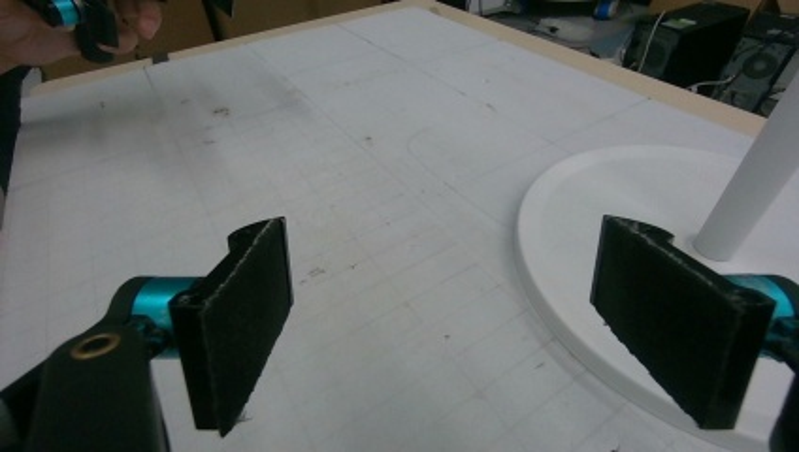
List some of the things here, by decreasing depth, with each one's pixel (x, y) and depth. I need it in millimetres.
1. black computer tower: [688, 46], 1362 mm
2. black computer tower: [767, 44], 1298 mm
3. white round stand: [675, 191], 257 mm

